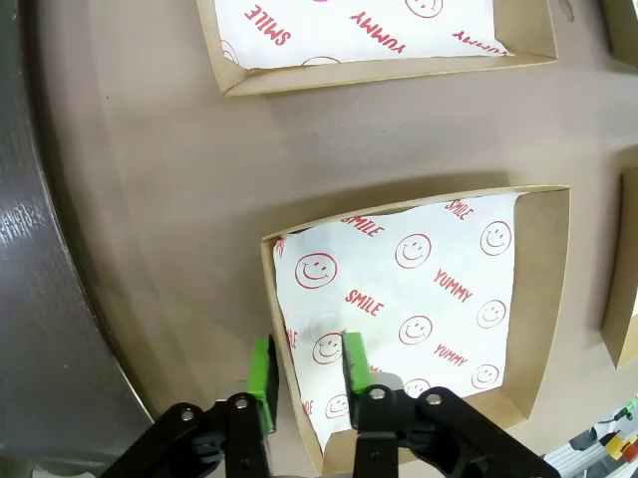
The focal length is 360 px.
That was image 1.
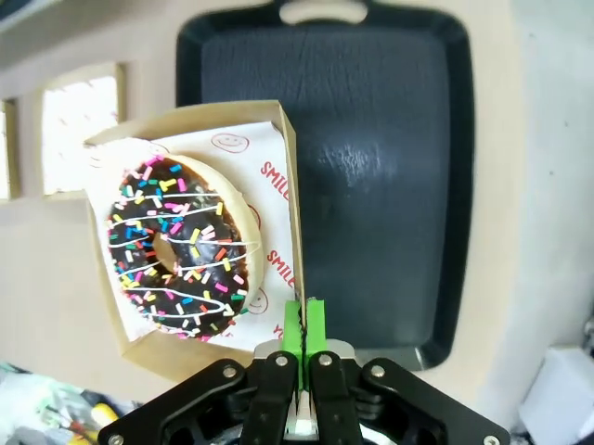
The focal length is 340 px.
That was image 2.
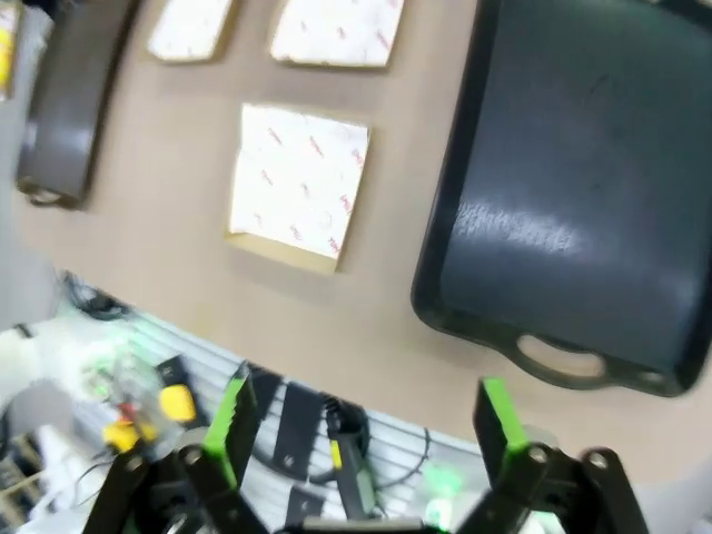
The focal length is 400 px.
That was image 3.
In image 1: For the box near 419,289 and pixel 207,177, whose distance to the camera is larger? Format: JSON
{"value": "box near 419,289"}
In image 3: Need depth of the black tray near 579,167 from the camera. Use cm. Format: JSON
{"value_cm": 30.3}
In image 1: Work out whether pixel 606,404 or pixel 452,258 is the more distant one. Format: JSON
{"value": "pixel 606,404"}
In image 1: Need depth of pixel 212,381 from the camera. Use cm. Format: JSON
{"value_cm": 17.4}
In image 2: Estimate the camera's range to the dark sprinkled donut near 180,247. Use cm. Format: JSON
{"value_cm": 14.4}
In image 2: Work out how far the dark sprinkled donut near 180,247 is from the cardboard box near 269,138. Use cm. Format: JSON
{"value_cm": 6.2}
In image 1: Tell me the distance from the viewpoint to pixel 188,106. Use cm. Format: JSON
{"value_cm": 13.1}
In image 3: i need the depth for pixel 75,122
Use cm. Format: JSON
{"value_cm": 49.6}
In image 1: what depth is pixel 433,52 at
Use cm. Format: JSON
{"value_cm": 13.2}
